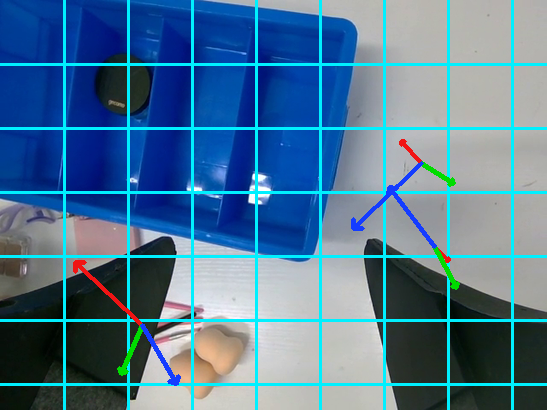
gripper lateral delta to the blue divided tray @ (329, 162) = Right by 4.4 centimeters.
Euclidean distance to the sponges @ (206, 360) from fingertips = 27.5 centimeters.
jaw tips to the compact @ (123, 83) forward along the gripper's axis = 22.8 centimeters.
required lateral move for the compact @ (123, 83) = Left.
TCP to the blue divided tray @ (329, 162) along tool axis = 11.9 centimeters.
